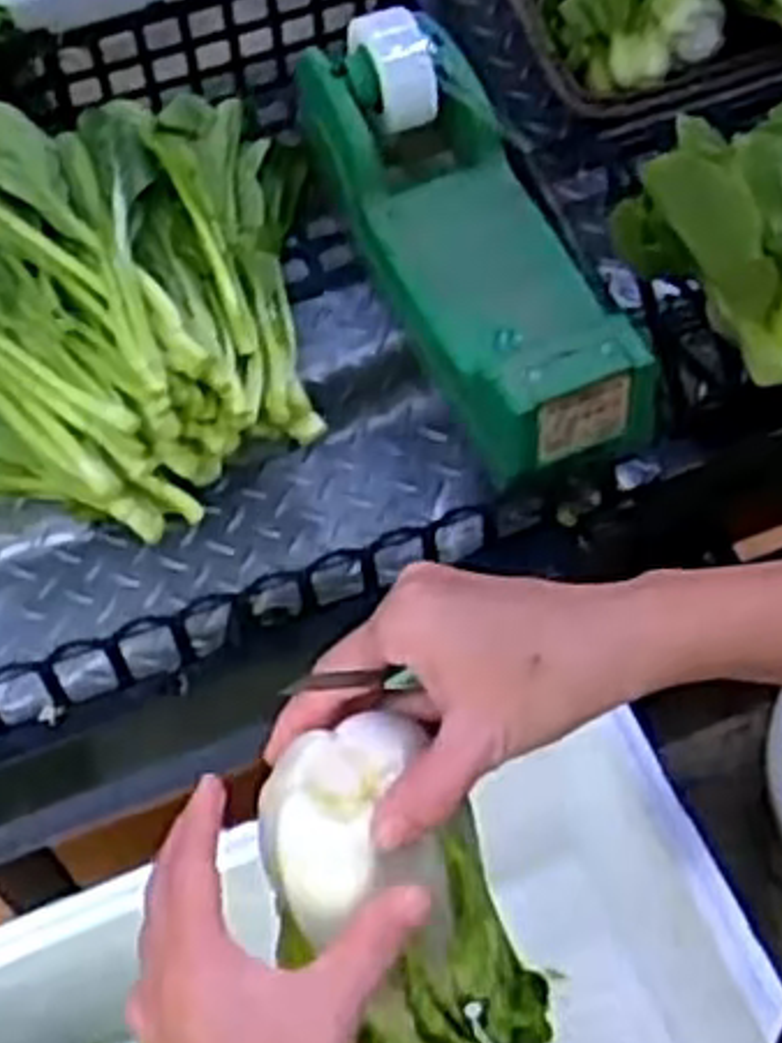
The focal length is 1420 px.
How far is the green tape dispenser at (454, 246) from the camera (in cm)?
90.2
